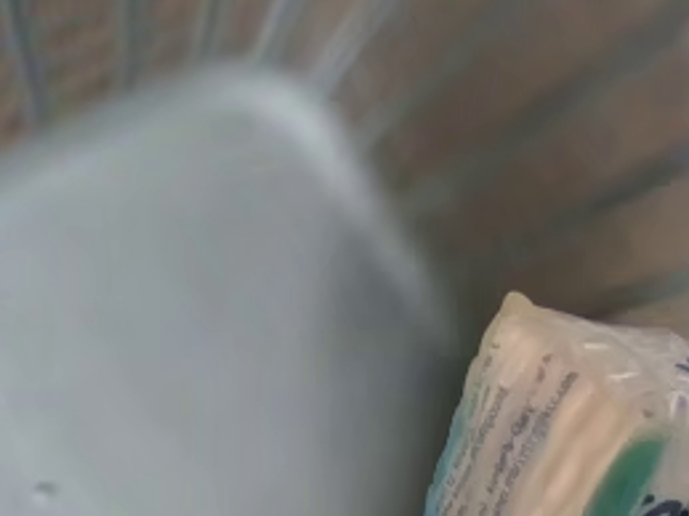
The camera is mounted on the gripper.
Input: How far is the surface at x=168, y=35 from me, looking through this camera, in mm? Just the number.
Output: 336
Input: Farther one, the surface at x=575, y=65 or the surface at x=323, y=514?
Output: surface at x=323, y=514
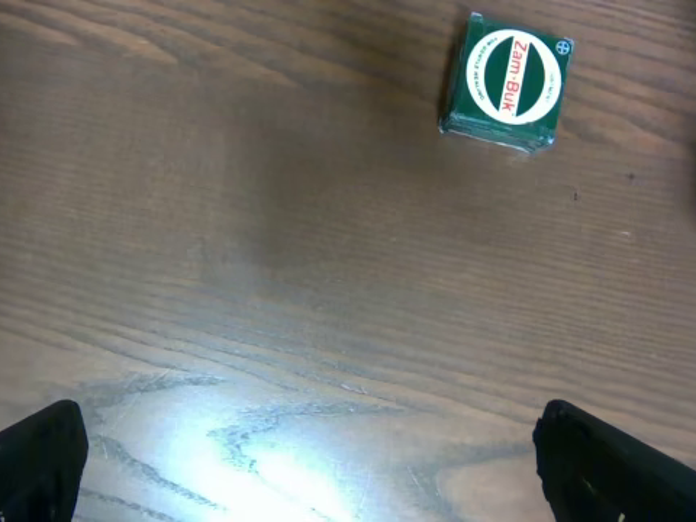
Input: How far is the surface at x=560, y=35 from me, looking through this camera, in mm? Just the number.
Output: 310
